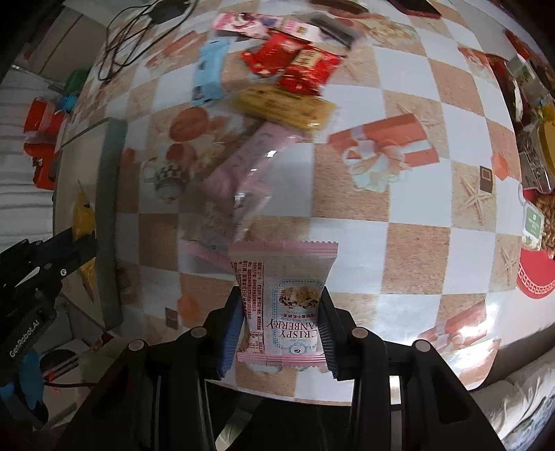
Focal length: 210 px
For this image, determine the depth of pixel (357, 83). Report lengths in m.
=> 0.158 metres
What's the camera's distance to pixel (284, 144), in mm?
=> 173 millimetres
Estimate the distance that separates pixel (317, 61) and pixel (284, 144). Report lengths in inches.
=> 3.6 inches
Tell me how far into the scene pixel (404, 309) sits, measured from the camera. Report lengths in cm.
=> 16.5 centimetres
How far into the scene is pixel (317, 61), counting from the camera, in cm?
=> 14.7 centimetres
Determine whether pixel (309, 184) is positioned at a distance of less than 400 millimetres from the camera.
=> Yes
